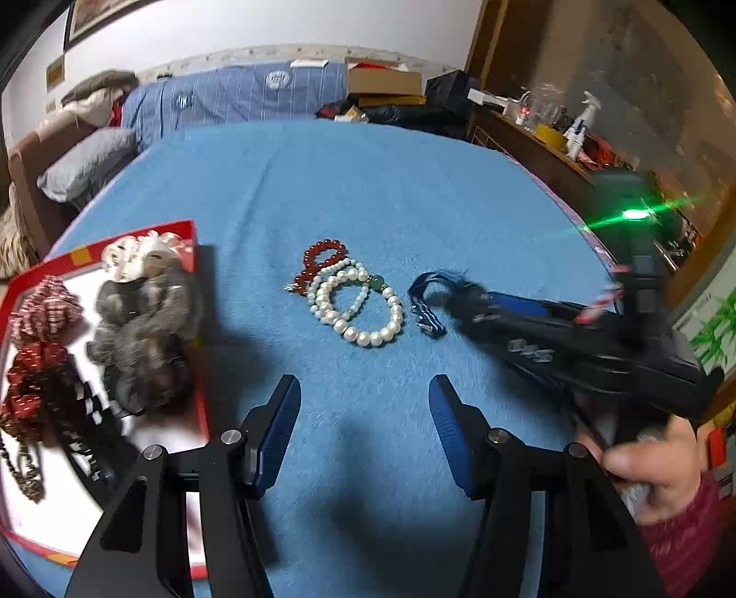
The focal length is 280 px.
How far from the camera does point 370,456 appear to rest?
5.90 inches

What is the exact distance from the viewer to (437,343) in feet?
0.68

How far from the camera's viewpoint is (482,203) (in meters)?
0.37

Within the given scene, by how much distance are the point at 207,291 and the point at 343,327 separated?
4.53 inches

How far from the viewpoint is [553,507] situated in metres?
0.05

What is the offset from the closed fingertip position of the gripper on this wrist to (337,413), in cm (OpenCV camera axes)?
(-1.7, 3.0, 3.4)

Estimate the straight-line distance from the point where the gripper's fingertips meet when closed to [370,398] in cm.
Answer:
4.9

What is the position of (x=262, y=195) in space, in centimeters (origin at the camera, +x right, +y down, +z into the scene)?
(-12.1, -13.1, 29.7)

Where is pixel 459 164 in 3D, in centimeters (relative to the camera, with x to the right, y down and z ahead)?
(17.6, -26.7, 45.9)

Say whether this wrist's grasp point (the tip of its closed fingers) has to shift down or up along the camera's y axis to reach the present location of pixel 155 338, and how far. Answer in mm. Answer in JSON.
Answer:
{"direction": "up", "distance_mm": 20}

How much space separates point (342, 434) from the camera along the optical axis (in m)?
0.16

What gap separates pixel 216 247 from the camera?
234 millimetres

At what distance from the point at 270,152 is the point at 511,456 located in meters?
0.46

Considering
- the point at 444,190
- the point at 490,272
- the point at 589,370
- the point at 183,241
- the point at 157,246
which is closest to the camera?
the point at 589,370

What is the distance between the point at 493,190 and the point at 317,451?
458 mm

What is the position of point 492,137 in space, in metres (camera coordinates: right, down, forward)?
(0.518, -0.696, 0.917)

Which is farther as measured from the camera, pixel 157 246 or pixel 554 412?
pixel 554 412

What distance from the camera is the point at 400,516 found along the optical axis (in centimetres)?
12.8

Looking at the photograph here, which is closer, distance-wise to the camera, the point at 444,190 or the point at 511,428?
the point at 511,428

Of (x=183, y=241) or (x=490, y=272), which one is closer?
(x=183, y=241)

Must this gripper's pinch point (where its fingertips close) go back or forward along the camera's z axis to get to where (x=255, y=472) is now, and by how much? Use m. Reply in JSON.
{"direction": "back", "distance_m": 0.068}

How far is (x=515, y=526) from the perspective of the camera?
0.132ft

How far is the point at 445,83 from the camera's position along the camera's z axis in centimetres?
111.2

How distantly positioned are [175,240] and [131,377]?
5.68 inches

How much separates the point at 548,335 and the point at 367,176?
12.79 inches

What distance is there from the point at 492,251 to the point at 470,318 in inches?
6.04

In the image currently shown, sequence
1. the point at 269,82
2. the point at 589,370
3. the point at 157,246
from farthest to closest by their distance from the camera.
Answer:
1. the point at 269,82
2. the point at 157,246
3. the point at 589,370
